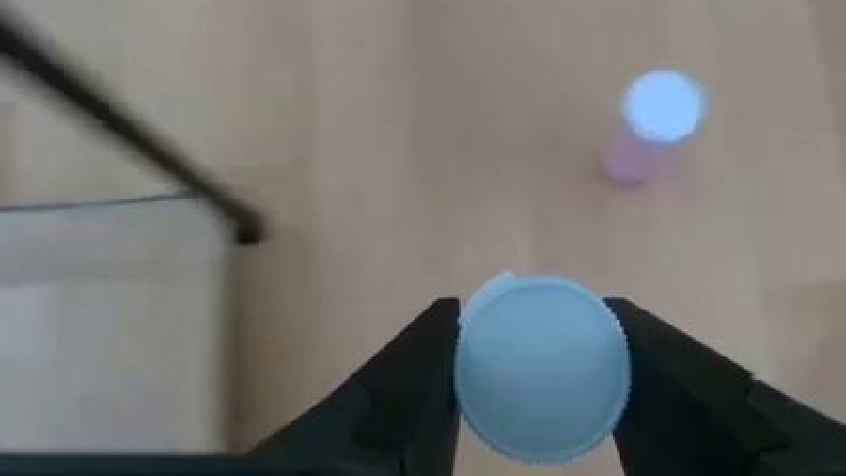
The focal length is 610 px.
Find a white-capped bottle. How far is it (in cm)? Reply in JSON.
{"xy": [540, 365], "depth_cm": 8.7}
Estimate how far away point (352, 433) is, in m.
0.061
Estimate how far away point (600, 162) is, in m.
0.270
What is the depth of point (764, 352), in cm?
24.8
